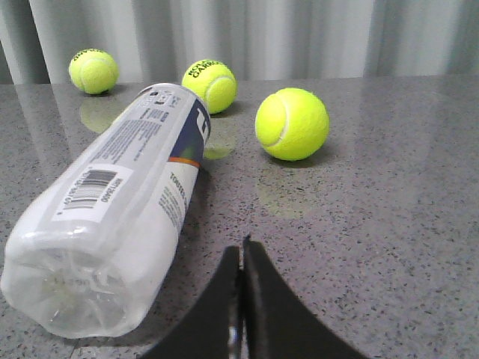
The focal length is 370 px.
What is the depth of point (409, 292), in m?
0.195
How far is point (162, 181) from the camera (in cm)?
20.0
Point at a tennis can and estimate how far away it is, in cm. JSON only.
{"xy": [124, 217], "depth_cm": 16.6}
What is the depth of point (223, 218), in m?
0.264
